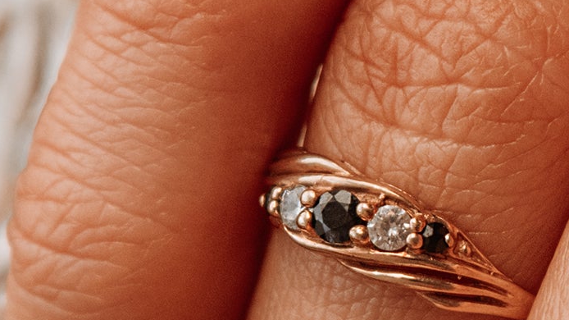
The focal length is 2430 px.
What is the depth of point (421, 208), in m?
0.148
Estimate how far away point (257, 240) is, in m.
0.160
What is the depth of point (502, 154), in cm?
14.9
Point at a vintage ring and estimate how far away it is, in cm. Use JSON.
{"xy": [387, 236], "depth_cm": 14.8}
